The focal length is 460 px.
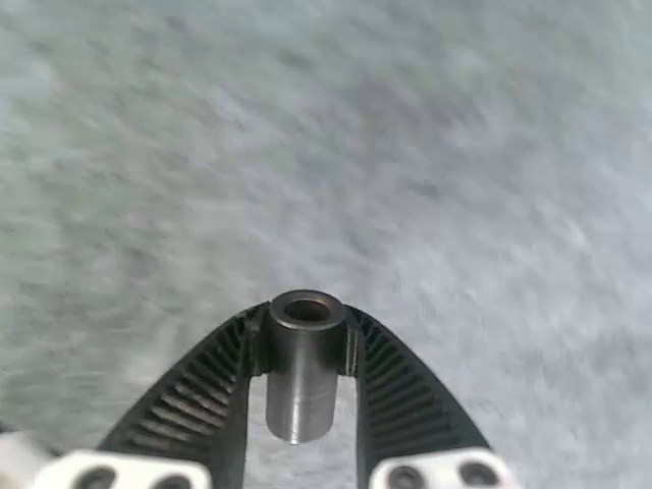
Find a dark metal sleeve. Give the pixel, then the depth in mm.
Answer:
[303, 368], 116 mm

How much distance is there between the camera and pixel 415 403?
0.304 feet

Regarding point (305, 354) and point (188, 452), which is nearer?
point (188, 452)

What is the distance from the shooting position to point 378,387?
0.321ft

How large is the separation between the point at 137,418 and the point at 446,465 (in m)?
0.056

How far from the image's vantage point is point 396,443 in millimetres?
83

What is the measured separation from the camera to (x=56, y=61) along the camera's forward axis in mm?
147

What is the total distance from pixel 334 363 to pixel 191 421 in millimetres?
43

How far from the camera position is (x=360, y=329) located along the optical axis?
0.387ft

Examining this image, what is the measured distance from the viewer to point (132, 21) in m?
0.146

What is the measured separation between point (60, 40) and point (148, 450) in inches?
5.08

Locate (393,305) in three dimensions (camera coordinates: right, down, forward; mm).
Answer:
(31, 28, 200)

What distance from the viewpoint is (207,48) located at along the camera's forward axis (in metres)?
0.152

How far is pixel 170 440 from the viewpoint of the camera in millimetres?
82

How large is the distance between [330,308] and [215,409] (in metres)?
0.043

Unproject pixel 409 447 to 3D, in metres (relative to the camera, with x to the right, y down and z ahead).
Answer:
(0.015, 0.037, 0.082)
